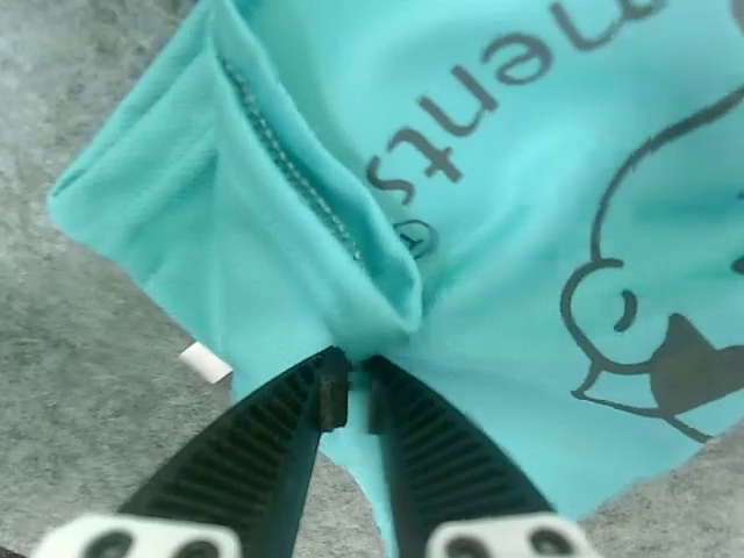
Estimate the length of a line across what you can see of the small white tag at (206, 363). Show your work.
Actual span ≈ 1.6 cm
Opposite edges: (187, 349), (224, 377)
Span in the image = √((224 − 187)² + (377 − 349)²) = 46 px
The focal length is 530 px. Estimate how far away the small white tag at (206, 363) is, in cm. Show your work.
Depth = focal length × actual span ÷ span in the image = 530 × 1.6 ÷ 46 = 18.4 cm
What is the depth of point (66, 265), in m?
0.165
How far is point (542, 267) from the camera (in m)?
0.146
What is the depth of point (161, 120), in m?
0.129
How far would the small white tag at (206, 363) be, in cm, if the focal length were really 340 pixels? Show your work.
Depth = focal length × actual span ÷ span in the image = 340 × 1.6 ÷ 46 = 11.8 cm
